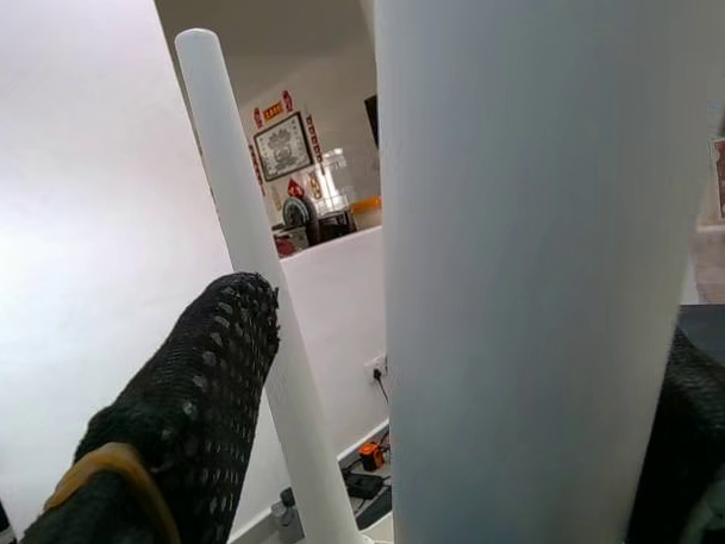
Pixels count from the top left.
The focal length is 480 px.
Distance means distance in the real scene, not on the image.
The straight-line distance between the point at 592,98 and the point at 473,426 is 4.0 centimetres.
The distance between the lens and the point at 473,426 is 6.0 centimetres.
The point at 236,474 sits 7.2 centimetres from the camera.
